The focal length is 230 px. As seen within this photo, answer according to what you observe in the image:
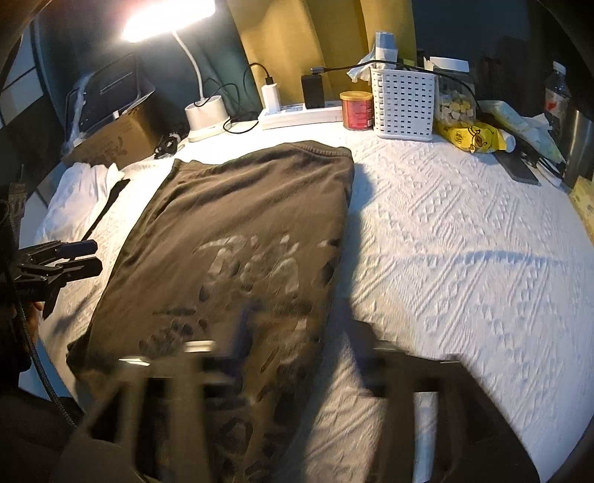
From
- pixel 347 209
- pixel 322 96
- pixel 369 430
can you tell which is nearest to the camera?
pixel 369 430

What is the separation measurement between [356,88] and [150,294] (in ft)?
1.52

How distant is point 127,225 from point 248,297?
0.26m

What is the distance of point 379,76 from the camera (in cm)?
24.3

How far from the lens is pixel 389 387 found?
0.06 metres

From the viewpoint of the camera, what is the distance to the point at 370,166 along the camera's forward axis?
26.8 centimetres

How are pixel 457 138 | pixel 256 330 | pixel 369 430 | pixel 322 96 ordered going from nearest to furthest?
pixel 369 430
pixel 256 330
pixel 457 138
pixel 322 96

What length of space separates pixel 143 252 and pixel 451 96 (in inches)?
17.86

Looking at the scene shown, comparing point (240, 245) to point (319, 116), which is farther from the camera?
point (319, 116)

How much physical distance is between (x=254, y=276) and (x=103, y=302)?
0.16 metres

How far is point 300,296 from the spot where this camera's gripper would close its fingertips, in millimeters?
28

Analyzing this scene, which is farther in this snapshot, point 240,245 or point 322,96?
point 322,96

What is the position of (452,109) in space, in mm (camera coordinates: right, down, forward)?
(239, -202, 241)

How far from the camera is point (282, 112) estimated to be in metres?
0.39

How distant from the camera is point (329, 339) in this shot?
146mm

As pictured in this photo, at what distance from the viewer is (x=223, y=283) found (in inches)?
6.76

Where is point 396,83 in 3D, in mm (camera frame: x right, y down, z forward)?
(144, -226, 241)

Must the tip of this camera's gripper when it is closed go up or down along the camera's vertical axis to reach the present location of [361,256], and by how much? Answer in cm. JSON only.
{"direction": "up", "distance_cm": 2.5}

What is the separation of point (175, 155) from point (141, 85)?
208 millimetres

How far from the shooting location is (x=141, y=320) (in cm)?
15.3

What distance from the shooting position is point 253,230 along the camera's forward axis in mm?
203

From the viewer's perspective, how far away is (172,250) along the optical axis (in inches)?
7.86

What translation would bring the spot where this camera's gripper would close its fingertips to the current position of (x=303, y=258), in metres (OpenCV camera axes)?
(0.006, -0.025, 0.046)

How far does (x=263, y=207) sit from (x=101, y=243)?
0.28 m

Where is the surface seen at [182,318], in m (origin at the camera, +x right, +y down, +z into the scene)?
(-0.085, 0.057, 0.154)

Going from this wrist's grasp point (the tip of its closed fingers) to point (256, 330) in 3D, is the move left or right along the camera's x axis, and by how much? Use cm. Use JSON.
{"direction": "left", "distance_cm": 2.7}
